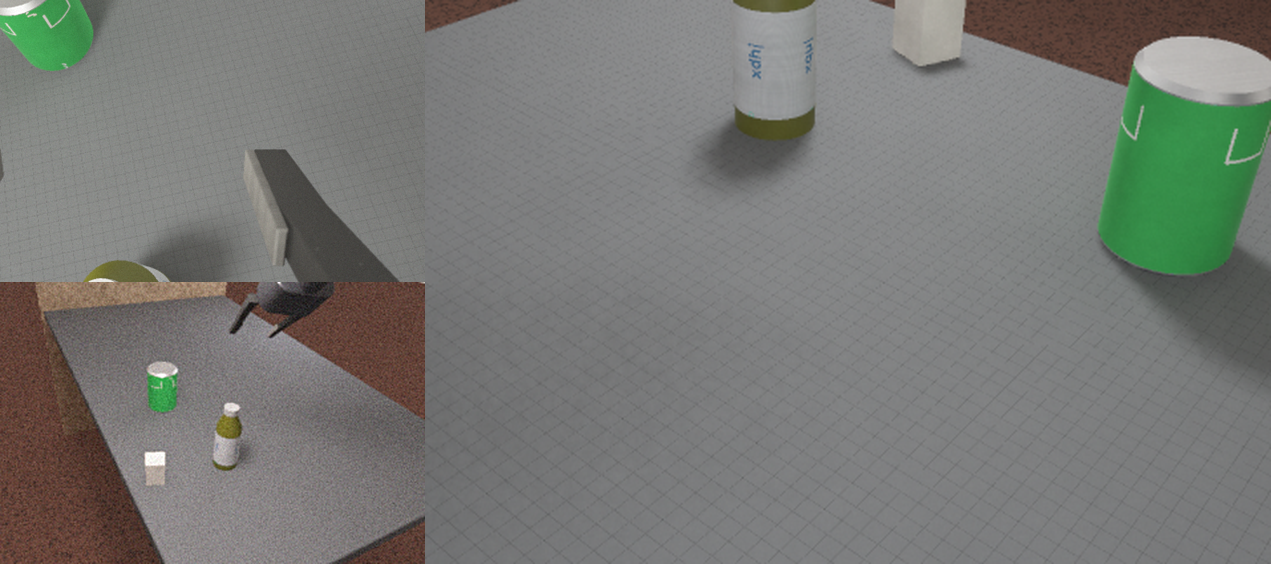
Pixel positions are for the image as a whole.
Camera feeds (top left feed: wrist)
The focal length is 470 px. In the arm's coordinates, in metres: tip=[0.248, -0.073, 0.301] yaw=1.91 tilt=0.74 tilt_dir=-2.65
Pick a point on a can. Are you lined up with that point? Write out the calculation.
Can: pixel (34, 4)
Going straight down, the gripper lands at: (191, 247)
Gap right in the picture ≈ -0.111 m
Gap up in the picture ≈ 0.174 m
Picture right, in the arm's axes = (cos(yaw), sin(yaw)) = (cos(1.91), sin(1.91)) = (-0.333, 0.943)
Picture up, in the arm's axes = (-sin(yaw), cos(yaw)) = (-0.943, -0.333)
Move = gap right × picture right + gap up × picture up = -0.111 × (-0.333, 0.943) + 0.174 × (-0.943, -0.333) = (-0.127, -0.163) m
New position = tip + move = (0.248, -0.073) + (-0.127, -0.163) = (0.121, -0.236) m
Length of the move = √((-0.127)² + (-0.163)²) = 0.207 m
Lined up (within 0.02 m)? 0.207 ≥ 0.02, so no
